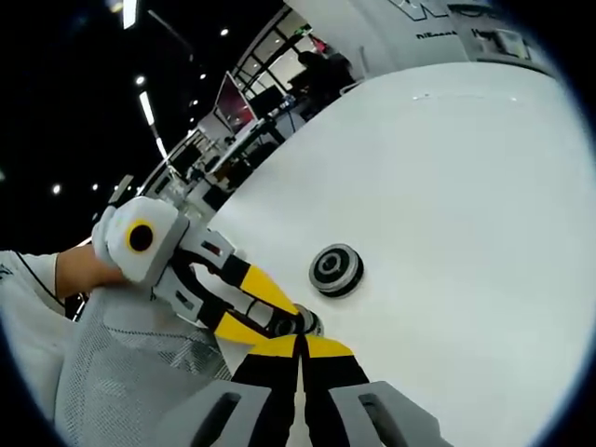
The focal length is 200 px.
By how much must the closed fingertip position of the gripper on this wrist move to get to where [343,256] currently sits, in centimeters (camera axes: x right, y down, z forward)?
(2.8, -4.7, 2.1)

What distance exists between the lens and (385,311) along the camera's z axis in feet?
0.388

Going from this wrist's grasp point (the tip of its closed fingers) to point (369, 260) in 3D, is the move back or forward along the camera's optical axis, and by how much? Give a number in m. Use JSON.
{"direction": "forward", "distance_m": 0.027}

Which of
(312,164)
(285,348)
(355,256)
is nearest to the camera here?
(285,348)

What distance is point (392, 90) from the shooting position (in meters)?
0.413

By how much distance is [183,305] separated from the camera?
138 millimetres

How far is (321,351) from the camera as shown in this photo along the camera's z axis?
0.083 m

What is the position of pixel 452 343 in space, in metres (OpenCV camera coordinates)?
(0.088, 0.061, 0.076)

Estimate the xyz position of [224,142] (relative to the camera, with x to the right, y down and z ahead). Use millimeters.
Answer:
(-1806, -2265, 4083)

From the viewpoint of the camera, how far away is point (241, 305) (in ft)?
0.699

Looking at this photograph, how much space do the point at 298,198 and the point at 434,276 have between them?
0.722ft

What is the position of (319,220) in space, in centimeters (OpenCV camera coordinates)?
(2.2, -2.0, 22.5)

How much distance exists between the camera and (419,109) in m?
0.257

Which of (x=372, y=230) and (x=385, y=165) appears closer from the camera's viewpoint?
(x=372, y=230)

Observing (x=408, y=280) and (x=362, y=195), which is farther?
(x=362, y=195)

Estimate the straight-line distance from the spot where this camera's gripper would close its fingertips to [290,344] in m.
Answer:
0.038

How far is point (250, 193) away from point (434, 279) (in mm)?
430

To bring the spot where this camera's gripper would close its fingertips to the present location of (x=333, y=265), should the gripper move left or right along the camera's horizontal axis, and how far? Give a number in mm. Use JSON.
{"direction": "right", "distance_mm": 21}

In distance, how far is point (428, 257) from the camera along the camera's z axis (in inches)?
4.73

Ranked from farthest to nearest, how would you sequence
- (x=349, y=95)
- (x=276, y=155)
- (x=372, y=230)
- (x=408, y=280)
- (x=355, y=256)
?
1. (x=349, y=95)
2. (x=276, y=155)
3. (x=372, y=230)
4. (x=355, y=256)
5. (x=408, y=280)

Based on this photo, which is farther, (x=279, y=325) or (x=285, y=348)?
(x=279, y=325)

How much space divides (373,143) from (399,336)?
0.271 meters

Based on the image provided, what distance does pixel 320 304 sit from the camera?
15.3 centimetres

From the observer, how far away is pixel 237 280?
0.455 feet

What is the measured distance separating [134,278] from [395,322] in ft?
0.663

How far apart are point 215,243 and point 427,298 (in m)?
0.165

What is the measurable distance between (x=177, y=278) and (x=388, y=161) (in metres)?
0.266
